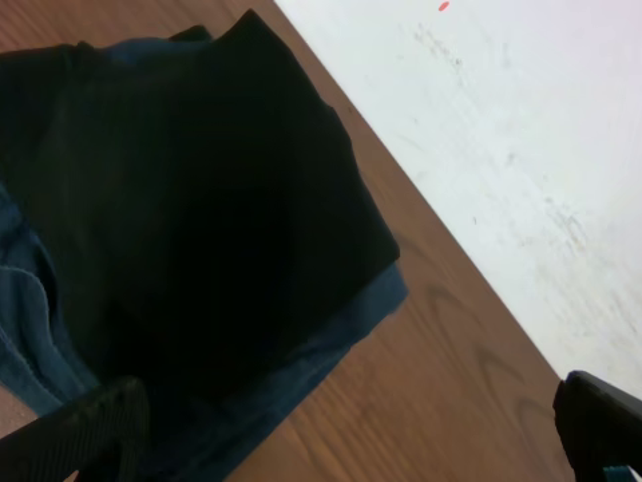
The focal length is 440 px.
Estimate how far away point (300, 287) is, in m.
0.27
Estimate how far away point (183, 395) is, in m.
0.26
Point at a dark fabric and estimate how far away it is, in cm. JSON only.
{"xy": [173, 165], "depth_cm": 24.8}
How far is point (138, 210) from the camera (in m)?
0.24
